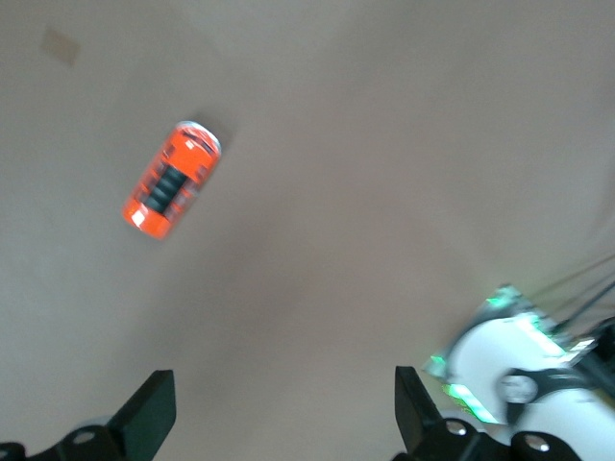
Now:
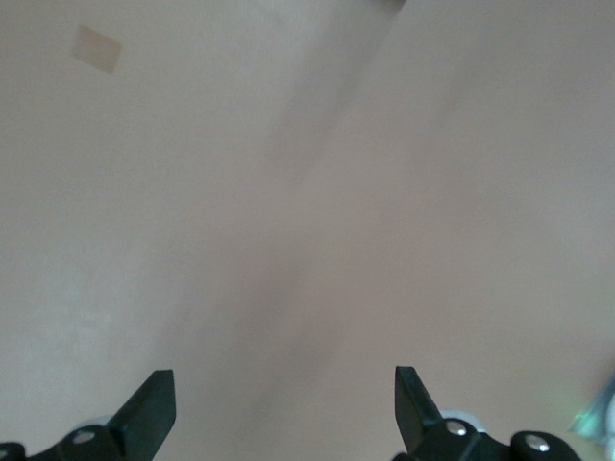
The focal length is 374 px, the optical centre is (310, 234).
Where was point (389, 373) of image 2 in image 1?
[283, 314]
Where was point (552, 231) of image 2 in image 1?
[417, 220]
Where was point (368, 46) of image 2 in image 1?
[276, 65]
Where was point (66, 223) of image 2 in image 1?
[32, 177]
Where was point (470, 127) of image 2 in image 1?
[355, 134]
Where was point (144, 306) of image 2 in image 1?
[92, 245]
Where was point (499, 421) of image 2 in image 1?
[368, 359]
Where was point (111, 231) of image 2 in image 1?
[68, 187]
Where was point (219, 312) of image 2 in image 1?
[150, 255]
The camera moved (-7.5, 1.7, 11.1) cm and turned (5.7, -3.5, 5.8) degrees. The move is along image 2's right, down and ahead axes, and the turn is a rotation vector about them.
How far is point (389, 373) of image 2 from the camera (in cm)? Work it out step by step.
Same point in image 1: (283, 314)
Lens distortion: small
Without the rotation = (283, 314) rotated by (-5.7, 3.5, -5.8) degrees = (316, 355)
Disparity in x = 316 − 389 = -73 px
Pixels from centre = 316 − 310 = 6 px
Depth = (focal length × move right − pixels from centre × move ahead) ÷ disparity = (374 × (-7.5) − 6 × 11.1) ÷ (-73) = (-2805 − 66.6) ÷ (-73) = -2871.6 ÷ (-73) = 39.3 cm
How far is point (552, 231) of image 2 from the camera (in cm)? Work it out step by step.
Same point in image 1: (417, 220)
Lens distortion: small
Without the rotation = (417, 220) rotated by (-5.7, 3.5, -5.8) degrees = (442, 245)
Disparity in x = 442 − 552 = -110 px
Pixels from centre = 442 − 310 = 132 px
Depth = (focal length × move right − pixels from centre × move ahead) ÷ disparity = (374 × (-7.5) − 132 × 11.1) ÷ (-110) = (-2805 − 1465.2) ÷ (-110) = -4270.2 ÷ (-110) = 38.8 cm
